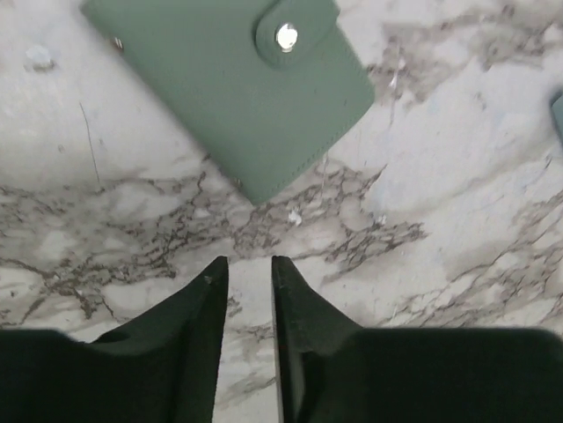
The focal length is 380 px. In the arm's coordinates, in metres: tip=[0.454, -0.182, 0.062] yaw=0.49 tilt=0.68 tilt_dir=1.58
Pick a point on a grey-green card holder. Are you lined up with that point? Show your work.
Grey-green card holder: pixel (230, 88)
Spot straight below the gripper: (221, 230)
Offset right in the picture: about 0.001 m
Offset up in the picture: about 0.066 m
Picture right, in the arm's axes = (cos(yaw), sin(yaw)) = (cos(0.49), sin(0.49)) = (0.882, 0.471)
Picture up, in the arm's axes = (-sin(yaw), cos(yaw)) = (-0.471, 0.882)
Move = offset right * picture right + offset up * picture up = 0.001 * (0.882, 0.471) + 0.066 * (-0.471, 0.882) = (-0.030, 0.059) m
Target = tip + move = (0.454, -0.182) + (-0.030, 0.059) = (0.424, -0.123) m
Length of the move = sqrt((-0.030)^2 + 0.059^2) = 0.066 m
Lined up (within 0.02 m)? 0.066 >= 0.02, so no
